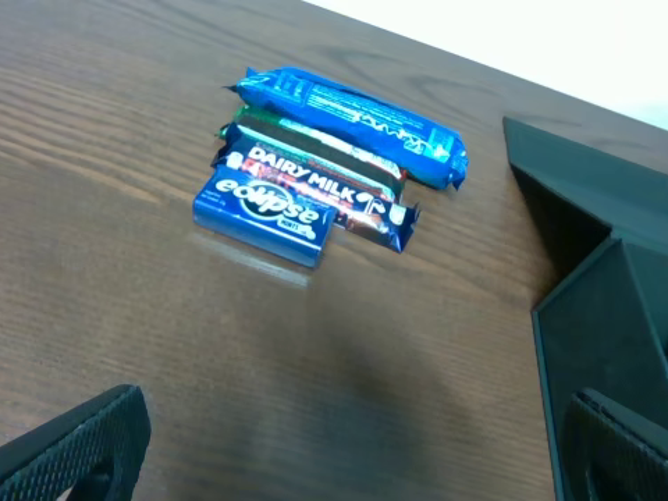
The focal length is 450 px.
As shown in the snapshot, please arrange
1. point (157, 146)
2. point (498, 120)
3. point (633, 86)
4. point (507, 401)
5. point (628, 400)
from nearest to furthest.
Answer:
point (628, 400), point (507, 401), point (157, 146), point (498, 120), point (633, 86)

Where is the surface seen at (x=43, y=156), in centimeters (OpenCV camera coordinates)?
(-17.5, -5.7, 27.7)

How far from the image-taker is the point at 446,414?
23.7 cm

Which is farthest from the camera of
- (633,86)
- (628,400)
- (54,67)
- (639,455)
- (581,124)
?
(633,86)

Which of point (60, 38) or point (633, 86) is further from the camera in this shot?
point (633, 86)

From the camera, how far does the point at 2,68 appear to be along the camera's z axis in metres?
0.316

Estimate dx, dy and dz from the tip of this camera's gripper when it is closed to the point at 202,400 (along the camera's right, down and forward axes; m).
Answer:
(-0.063, 0.036, 0.116)

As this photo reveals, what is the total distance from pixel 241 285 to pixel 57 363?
9.3 cm

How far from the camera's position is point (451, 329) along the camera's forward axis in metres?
0.273

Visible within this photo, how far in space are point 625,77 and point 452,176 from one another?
0.367 meters

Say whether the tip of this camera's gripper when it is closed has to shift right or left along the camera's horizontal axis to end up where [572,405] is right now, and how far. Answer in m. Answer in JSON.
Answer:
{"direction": "right", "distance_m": 0.046}

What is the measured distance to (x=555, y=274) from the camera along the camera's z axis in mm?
327

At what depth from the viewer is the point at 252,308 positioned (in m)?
0.248

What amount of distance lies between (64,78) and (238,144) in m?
0.141

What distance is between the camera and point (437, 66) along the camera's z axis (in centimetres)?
49.4

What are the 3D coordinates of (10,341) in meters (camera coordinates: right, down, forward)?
(-0.145, 0.041, 0.207)

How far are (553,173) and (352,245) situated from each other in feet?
0.762

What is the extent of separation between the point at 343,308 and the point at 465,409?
3.42 inches

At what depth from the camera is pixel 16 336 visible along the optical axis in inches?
8.23

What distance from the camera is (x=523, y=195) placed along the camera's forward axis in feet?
1.250

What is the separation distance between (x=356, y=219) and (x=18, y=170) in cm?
20.1

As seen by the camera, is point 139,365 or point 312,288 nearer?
point 139,365

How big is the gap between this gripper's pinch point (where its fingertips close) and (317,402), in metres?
0.136

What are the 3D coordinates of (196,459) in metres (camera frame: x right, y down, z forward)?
(-0.059, 0.090, 0.195)

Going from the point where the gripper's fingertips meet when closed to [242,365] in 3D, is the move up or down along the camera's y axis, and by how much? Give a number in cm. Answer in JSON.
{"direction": "down", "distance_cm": 2.3}

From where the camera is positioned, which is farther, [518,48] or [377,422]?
[518,48]

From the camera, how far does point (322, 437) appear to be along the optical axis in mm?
214
